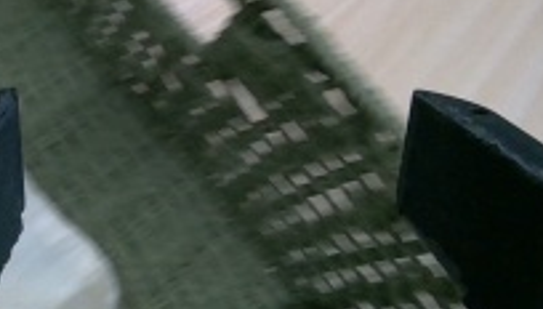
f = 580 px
Operator: How far away does the point at (x=373, y=19) sit from the point where this was shot?
Options: 358 millimeters | 911 millimeters | 571 millimeters
Robot: 358 millimeters
Operator: Depth of the point at (x=299, y=38) from the viewer?
Options: 173 millimeters | 96 millimeters | 314 millimeters
Robot: 173 millimeters
Operator: Give the depth of the point at (x=467, y=259) relative to the camera.
Options: 133 millimeters | 91 millimeters | 194 millimeters
Robot: 91 millimeters
Operator: Give me the range from the camera to the point at (x=238, y=195).
Options: 255 millimeters | 507 millimeters | 1006 millimeters | 1999 millimeters
Robot: 255 millimeters
